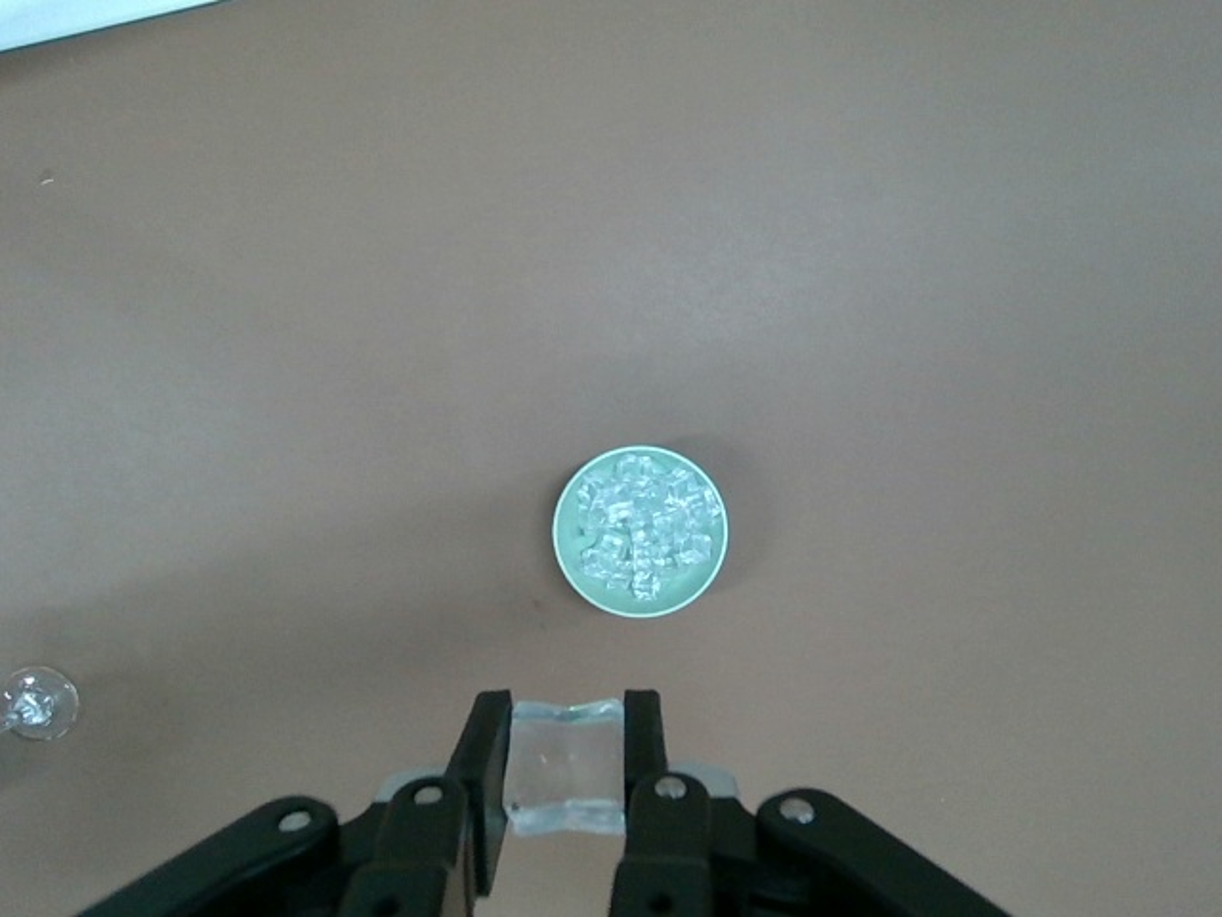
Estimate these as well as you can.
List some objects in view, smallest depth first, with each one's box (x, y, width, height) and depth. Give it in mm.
1. clear ice cube: [504, 699, 120, 136], 145 mm
2. light green bowl: [554, 445, 175, 174], 585 mm
3. clear wine glass: [0, 667, 80, 74], 646 mm

